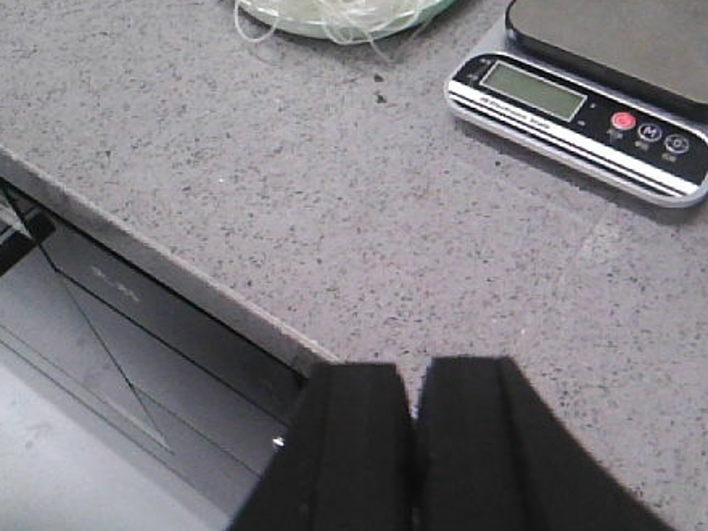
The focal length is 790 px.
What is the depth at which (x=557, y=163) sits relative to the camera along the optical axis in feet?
1.370

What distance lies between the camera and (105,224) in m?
0.420

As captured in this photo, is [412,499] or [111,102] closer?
[412,499]

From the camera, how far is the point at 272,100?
17.93 inches

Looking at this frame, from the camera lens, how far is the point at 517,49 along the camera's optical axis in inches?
17.16

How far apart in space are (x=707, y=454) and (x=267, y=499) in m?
0.294

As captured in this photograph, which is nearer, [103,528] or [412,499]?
[412,499]

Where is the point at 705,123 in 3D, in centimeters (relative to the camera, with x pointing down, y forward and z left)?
(-7.3, 39.8, -18.2)

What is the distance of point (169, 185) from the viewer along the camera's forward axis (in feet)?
1.390

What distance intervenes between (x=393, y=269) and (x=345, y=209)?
0.147 feet

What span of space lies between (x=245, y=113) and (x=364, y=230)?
10.9 cm

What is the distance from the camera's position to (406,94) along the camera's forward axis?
17.84 inches

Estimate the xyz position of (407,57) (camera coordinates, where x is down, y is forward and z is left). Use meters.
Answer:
(-0.126, 0.471, -0.032)

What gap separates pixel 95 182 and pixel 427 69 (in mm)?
197

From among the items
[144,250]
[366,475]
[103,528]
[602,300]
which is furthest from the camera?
[103,528]

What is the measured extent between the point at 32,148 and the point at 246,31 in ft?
0.473

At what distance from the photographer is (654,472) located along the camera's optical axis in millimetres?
326

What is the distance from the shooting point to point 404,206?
408 mm

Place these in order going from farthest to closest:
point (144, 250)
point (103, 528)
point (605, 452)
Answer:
point (103, 528) > point (144, 250) > point (605, 452)

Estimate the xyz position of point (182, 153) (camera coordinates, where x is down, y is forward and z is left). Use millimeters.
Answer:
(-61, 436, 94)

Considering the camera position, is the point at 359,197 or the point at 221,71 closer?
the point at 359,197

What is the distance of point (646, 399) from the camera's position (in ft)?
1.124

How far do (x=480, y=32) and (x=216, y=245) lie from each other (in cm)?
21.3
